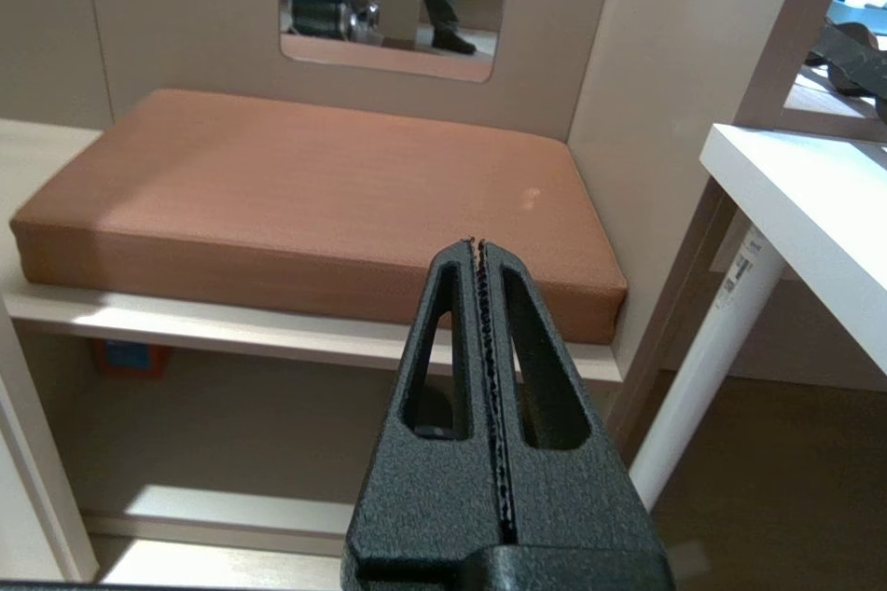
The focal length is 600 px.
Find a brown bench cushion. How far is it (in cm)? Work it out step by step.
Position in the image: (250, 202)
Edges: (51, 179), (607, 242)
Apparent size = sqrt((607 - 51)^2 + (242 - 179)^2) = 560 px
True size: about 66.4 cm
Distance from the camera = focal length * true size / apparent size = 600 * 66.4 / 560 = 71.1 cm
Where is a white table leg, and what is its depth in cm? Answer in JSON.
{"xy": [755, 269], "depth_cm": 49.2}
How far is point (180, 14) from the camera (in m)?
0.91
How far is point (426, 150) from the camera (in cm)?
89.1
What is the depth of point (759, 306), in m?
0.51
